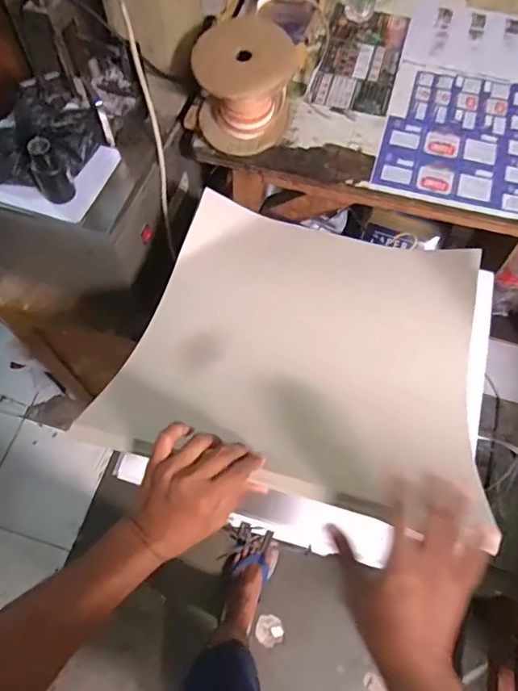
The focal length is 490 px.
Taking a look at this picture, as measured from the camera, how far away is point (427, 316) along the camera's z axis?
28.72 inches

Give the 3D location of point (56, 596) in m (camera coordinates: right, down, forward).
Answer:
(-0.168, 0.209, 0.406)

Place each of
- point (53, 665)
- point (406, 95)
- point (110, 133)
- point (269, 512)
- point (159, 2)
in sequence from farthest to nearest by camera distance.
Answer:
point (269, 512)
point (406, 95)
point (110, 133)
point (159, 2)
point (53, 665)

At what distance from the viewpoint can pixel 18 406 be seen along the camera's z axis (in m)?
1.500

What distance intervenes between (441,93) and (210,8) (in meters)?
0.419

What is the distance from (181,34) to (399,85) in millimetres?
380

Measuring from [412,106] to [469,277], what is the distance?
334 mm

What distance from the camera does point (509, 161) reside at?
0.776 meters

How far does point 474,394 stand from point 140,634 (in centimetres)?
111.3

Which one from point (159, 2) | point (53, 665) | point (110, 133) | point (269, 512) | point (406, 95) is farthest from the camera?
point (269, 512)

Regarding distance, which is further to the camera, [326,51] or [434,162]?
[326,51]

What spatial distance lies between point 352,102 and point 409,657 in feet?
2.641

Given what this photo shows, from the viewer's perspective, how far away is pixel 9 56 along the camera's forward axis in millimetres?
1039

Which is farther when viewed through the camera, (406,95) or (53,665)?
(406,95)

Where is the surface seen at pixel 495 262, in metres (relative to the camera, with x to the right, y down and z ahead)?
(0.557, -0.195, 1.151)

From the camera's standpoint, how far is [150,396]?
637 millimetres

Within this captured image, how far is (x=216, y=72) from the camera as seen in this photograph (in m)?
0.677

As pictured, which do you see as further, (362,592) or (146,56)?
(146,56)

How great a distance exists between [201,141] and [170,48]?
13.6 cm

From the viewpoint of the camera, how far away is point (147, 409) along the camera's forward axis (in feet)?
2.020

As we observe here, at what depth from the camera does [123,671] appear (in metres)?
1.263

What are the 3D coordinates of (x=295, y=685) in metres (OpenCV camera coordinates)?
(0.092, 0.851, 1.225)

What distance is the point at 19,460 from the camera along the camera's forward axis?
142.4 centimetres
